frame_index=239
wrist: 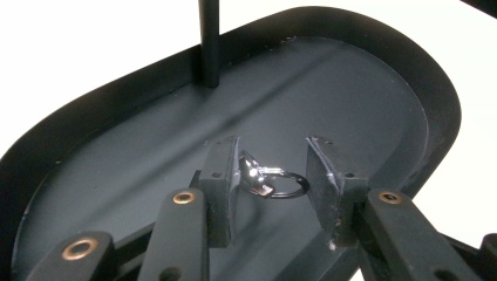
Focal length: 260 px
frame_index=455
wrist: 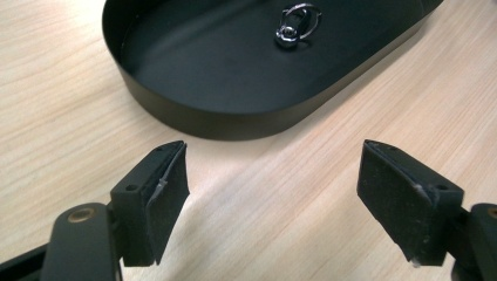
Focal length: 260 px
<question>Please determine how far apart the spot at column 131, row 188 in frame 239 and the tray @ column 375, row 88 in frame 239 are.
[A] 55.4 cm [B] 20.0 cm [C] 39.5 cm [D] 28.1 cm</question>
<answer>[B] 20.0 cm</answer>
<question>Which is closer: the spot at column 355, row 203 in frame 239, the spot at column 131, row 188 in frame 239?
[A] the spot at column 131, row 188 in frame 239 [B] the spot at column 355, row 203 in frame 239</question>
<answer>[B] the spot at column 355, row 203 in frame 239</answer>
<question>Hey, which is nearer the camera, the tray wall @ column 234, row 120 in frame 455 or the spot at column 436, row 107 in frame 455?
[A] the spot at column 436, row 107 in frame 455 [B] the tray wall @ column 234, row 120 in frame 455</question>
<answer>[B] the tray wall @ column 234, row 120 in frame 455</answer>
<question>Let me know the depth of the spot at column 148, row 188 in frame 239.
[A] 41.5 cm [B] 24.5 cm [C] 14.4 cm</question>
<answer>[C] 14.4 cm</answer>
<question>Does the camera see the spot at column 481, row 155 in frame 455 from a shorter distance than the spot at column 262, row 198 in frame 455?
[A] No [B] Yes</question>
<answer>[A] No</answer>
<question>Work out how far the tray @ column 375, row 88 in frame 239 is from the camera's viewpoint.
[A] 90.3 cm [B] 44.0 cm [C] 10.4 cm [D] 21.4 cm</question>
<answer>[D] 21.4 cm</answer>
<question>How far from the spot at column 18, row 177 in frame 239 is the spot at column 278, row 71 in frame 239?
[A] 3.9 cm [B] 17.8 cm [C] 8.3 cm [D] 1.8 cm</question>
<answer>[B] 17.8 cm</answer>
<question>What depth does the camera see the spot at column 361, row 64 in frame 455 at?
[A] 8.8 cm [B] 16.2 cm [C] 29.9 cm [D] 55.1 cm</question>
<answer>[B] 16.2 cm</answer>
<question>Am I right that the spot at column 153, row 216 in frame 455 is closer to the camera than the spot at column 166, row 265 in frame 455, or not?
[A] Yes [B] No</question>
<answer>[A] Yes</answer>
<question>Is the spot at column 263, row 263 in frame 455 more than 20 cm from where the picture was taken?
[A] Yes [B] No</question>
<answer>[B] No</answer>
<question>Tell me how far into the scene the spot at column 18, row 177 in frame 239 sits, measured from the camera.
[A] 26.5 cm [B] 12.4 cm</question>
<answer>[B] 12.4 cm</answer>
